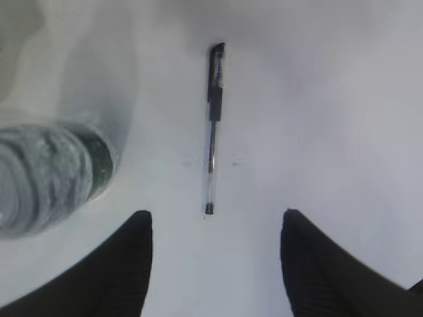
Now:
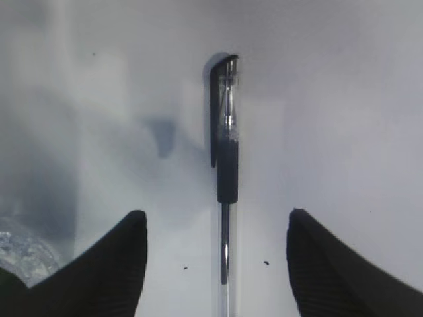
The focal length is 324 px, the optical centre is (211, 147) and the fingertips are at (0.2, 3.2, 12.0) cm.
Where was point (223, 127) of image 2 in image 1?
[215, 78]
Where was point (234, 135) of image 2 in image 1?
[221, 83]
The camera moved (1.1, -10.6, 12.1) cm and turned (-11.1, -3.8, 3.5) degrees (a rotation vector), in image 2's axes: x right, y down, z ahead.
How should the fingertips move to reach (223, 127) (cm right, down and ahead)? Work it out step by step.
In image 1: (215, 78)
Lens distortion: small
Without the rotation = (215, 78) rotated by (11.1, 3.8, -3.5) degrees = (231, 8)
Parallax in y = 8 - 127 = -119 px
Pixels from centre = 8 - 147 = -139 px
Depth = (focal length × move down - pixels from centre × move ahead) / parallax = (324 × (-10.6) - (-139) × 12.1) / (-119) = (-3434.4 - (-1681.9)) / (-119) = -1752.5 / (-119) = 14.7 cm
Right of the camera = (x - centre x) × depth / focal length = (223 - 211) × 14.7 / 324 = 0.5 cm
Down from the camera = (y - centre y) × depth / focal length = (127 - 147) × 14.7 / 324 = -0.9 cm
Offset = (right, down, depth) - fingertips = (0.5, -0.9, 14.7) - (0.2, 3.2, 12.0) = (0.3, -4.1, 2.7) cm
Between the fingers? no
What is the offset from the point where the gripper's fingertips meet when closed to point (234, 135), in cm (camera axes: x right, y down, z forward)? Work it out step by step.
In image 1: (221, 83)
Lens distortion: small
Without the rotation = (221, 83) rotated by (11.1, 3.8, -3.5) degrees = (238, 13)
Parallax in y = 13 - 135 = -122 px
Pixels from centre = 13 - 147 = -134 px
Depth = (focal length × move down - pixels from centre × move ahead) / parallax = (324 × (-10.6) - (-134) × 12.1) / (-122) = (-3434.4 - (-1621.4)) / (-122) = -1813 / (-122) = 14.9 cm
Right of the camera = (x - centre x) × depth / focal length = (234 - 211) × 14.9 / 324 = 1.1 cm
Down from the camera = (y - centre y) × depth / focal length = (135 - 147) × 14.9 / 324 = -0.6 cm
Offset = (right, down, depth) - fingertips = (1.1, -0.6, 14.9) - (0.2, 3.2, 12.0) = (0.9, -3.8, 2.9) cm
Between the fingers? no
